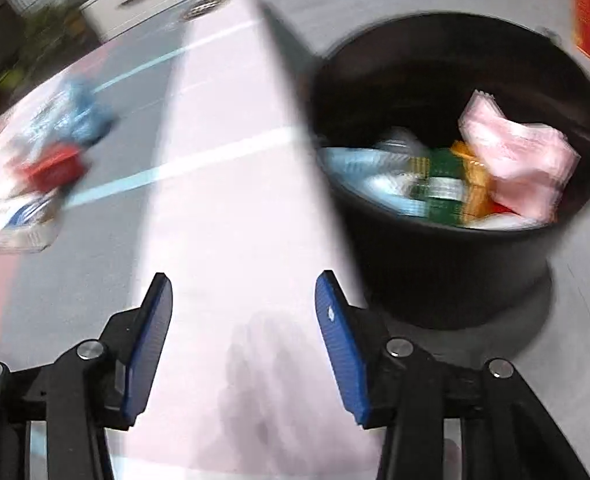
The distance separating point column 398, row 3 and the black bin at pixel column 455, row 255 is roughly 128.8 cm.
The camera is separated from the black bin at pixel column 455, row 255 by 16.9 cm.
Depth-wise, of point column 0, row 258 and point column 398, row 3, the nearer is point column 0, row 258.
